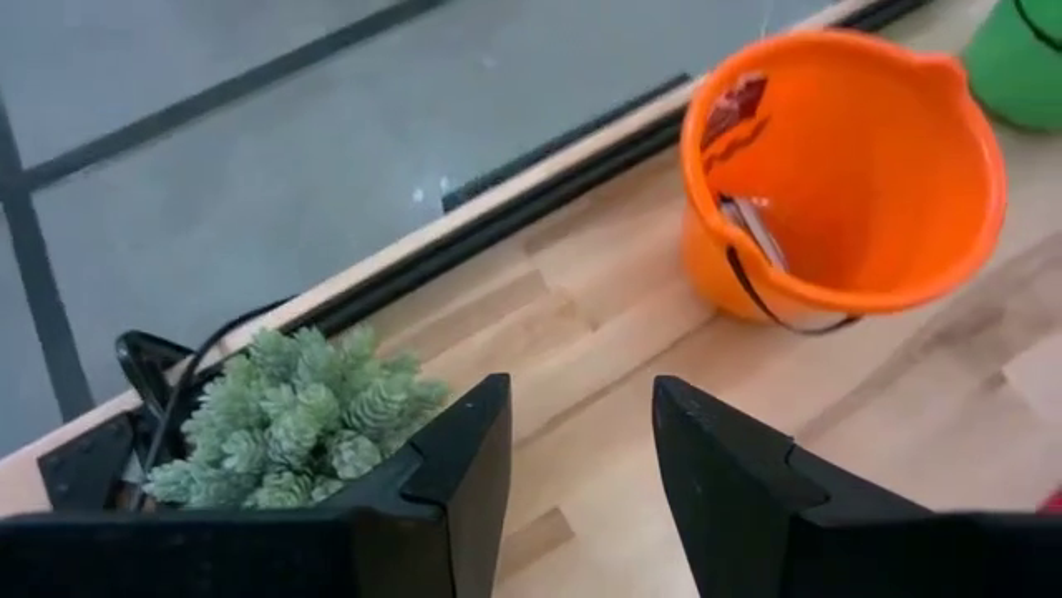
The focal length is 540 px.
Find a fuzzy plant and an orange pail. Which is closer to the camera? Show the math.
Fuzzy plant: at (301, 416), depth ~ 24.6 cm
Orange pail: at (847, 166), depth ~ 36.0 cm
Compare the depths: 24.6 < 36.0
Closer: fuzzy plant
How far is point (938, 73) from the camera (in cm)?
29.1
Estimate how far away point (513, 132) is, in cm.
140.9
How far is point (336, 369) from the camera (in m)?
0.271
